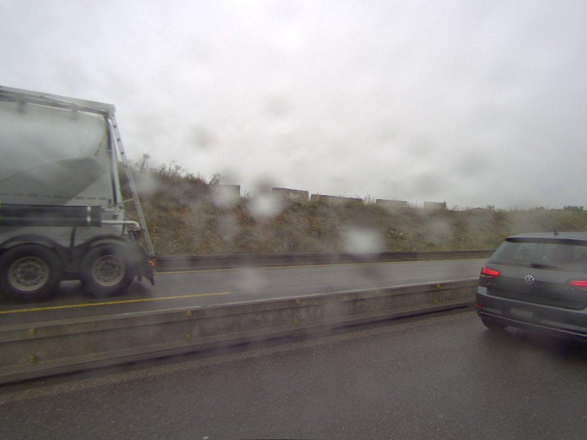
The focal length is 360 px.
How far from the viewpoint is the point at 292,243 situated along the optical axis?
19.8 meters

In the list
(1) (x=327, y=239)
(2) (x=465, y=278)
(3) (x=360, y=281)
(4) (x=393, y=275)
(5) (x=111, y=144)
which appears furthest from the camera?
(1) (x=327, y=239)

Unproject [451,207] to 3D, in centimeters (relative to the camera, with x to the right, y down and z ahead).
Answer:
(1582, -118, 3698)

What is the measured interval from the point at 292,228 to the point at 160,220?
1356 cm

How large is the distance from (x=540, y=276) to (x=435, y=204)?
35117 millimetres

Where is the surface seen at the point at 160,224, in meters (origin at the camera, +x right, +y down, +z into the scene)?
(-3.02, 0.11, 8.11)

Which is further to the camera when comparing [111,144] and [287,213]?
[287,213]

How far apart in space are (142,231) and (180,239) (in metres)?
0.85

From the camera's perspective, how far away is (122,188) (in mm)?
7534

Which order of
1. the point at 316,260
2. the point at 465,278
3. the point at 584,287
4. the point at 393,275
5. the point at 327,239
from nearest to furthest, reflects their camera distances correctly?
the point at 584,287 < the point at 465,278 < the point at 393,275 < the point at 316,260 < the point at 327,239

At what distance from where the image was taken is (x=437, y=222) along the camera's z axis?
29.8 meters

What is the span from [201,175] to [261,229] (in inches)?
175

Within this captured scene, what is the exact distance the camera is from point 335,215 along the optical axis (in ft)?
80.7

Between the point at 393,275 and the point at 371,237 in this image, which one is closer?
the point at 393,275

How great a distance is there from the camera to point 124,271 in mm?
7375

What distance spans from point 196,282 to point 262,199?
45.4 feet

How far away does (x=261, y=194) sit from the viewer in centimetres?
2418

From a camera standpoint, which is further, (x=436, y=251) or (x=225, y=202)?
(x=225, y=202)

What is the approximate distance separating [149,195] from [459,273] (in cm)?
639

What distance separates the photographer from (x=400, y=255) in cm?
1698

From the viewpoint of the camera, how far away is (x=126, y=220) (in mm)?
7407

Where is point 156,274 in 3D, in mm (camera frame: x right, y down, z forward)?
(-2959, 1140, 7687)

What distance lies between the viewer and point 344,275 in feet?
33.8
